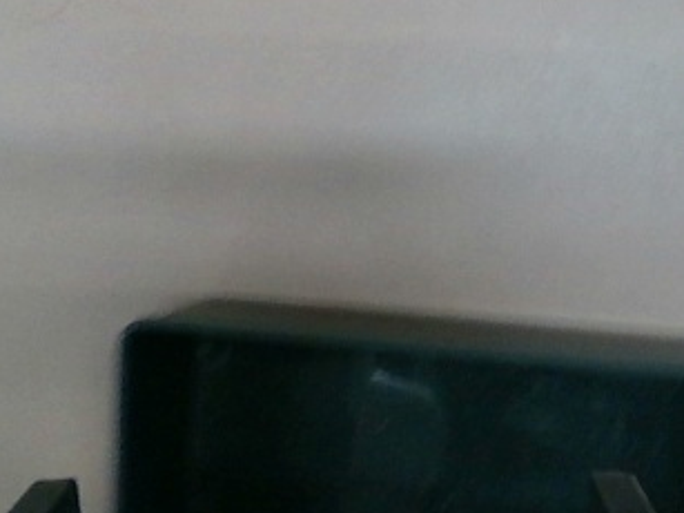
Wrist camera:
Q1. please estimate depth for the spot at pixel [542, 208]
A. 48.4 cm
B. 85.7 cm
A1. A.

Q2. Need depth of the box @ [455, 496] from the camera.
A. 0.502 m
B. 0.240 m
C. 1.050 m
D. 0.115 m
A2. A.

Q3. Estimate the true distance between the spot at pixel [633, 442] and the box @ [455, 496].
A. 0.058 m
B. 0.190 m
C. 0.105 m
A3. C.

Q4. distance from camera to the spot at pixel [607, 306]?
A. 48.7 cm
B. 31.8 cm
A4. A.

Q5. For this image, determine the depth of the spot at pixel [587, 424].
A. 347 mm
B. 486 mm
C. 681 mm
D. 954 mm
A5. B.

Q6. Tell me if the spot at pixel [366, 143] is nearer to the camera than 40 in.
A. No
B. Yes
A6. B.

